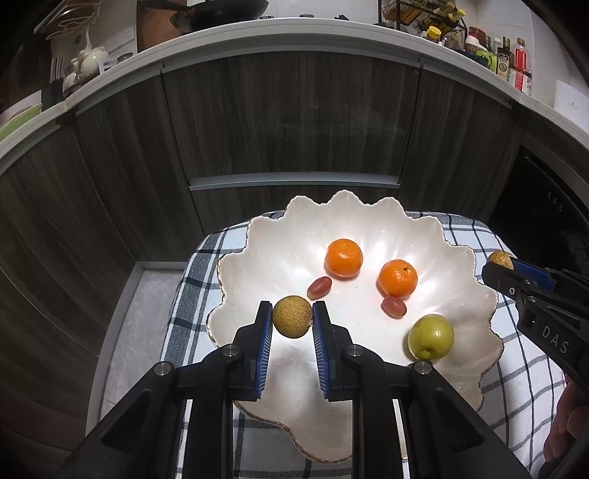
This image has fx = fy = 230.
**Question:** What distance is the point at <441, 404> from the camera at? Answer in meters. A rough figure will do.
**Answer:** 0.05 m.

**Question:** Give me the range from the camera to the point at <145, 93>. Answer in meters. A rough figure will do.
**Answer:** 0.36 m.

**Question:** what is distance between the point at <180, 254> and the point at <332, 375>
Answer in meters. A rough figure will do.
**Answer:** 0.84 m.

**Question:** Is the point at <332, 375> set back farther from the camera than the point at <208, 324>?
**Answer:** No.

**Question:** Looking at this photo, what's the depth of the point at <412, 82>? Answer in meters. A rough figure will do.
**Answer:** 0.35 m.

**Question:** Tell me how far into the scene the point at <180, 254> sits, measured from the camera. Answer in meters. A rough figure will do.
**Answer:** 0.79 m.

